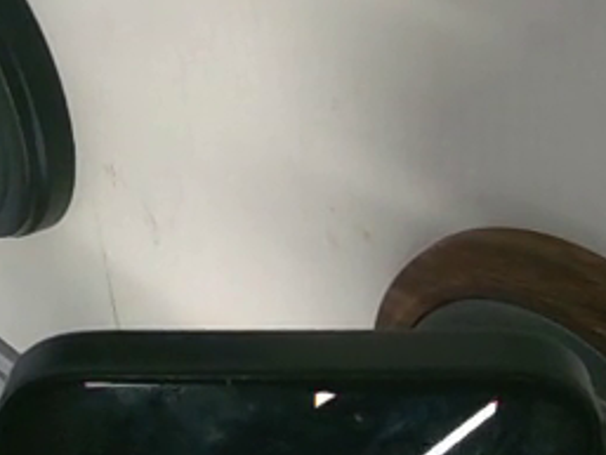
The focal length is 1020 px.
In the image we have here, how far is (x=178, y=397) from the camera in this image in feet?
0.373

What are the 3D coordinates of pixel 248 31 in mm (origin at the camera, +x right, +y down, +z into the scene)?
(-12, -45, 236)

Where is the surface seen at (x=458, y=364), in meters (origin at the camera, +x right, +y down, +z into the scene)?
(0.017, 0.015, 0.113)

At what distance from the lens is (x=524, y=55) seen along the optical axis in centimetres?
18.3

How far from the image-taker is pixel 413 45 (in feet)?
0.660

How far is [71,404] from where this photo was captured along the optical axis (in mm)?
115

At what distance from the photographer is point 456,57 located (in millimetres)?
195

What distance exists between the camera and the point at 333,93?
22.4 cm

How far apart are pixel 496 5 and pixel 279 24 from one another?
0.197 feet

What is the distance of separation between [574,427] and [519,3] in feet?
0.290

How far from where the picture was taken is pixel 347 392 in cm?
11.3

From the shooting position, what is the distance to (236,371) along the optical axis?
0.113 meters

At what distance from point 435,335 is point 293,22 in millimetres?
122

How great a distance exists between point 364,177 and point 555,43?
6.2cm

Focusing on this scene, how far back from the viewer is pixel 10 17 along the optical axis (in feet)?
0.993

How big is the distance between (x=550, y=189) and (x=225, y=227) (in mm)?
110

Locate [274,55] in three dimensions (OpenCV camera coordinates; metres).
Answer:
(-0.006, -0.039, 0.233)

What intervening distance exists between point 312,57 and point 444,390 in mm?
125
